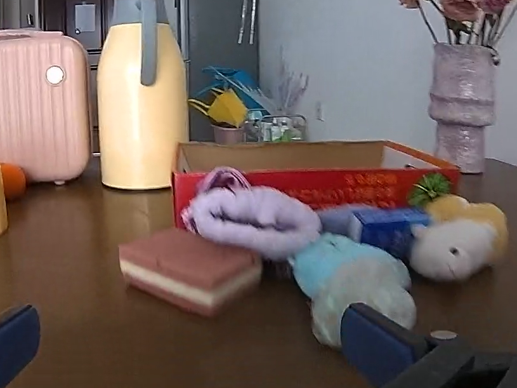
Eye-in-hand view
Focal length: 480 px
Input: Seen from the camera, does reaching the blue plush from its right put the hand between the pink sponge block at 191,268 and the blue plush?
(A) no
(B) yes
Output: A
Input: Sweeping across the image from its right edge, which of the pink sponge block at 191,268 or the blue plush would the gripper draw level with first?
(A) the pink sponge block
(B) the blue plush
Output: B
